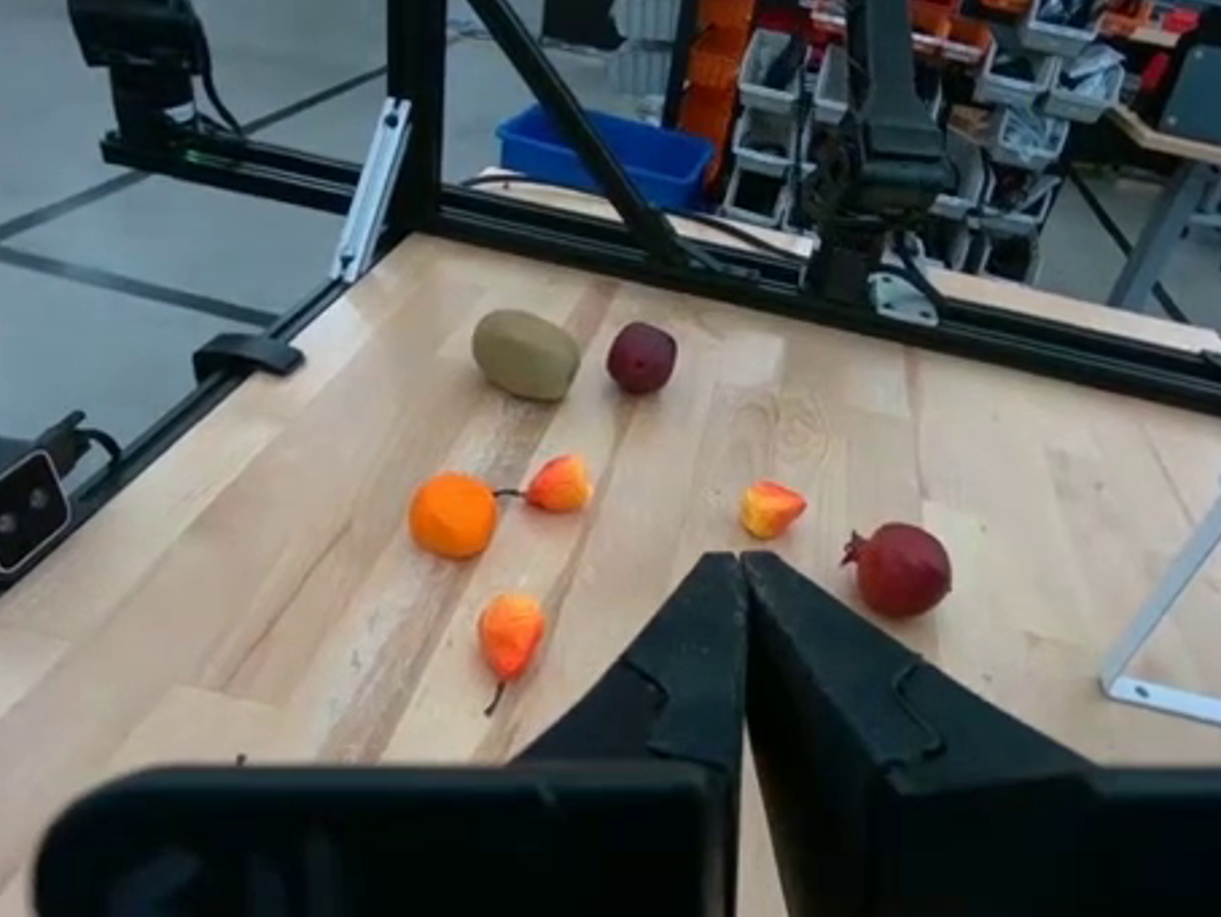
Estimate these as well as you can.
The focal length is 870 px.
### Width of the dark red fruit at column 641, row 350 greater than 7.9 cm?
nope

### Could you tell me the width of the brown-green oval fruit at column 523, row 348? Use a full sentence.
The brown-green oval fruit at column 523, row 348 is roughly 6.8 cm across.

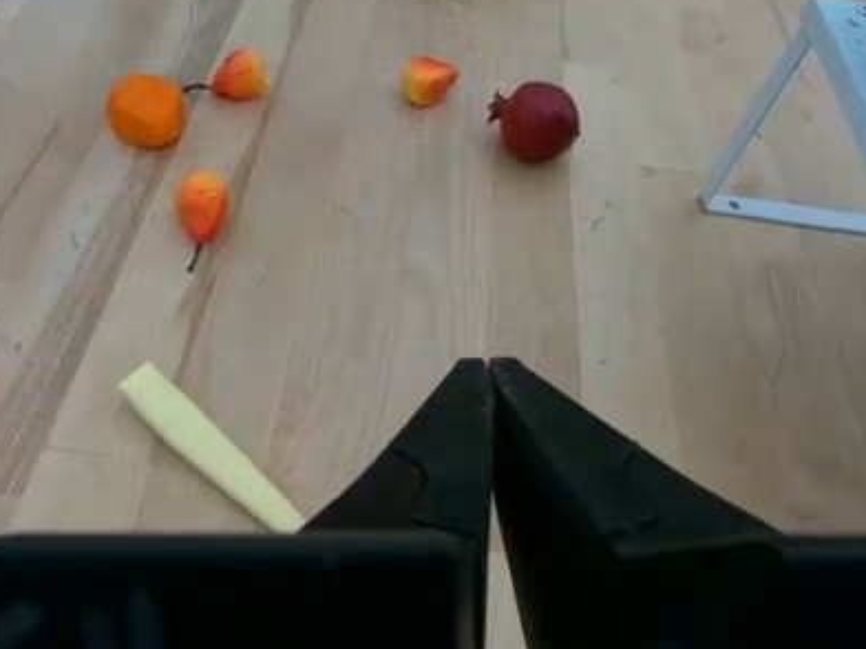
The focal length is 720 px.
### Width of the small orange fruit at column 142, row 102 greater than 8.2 cm?
nope

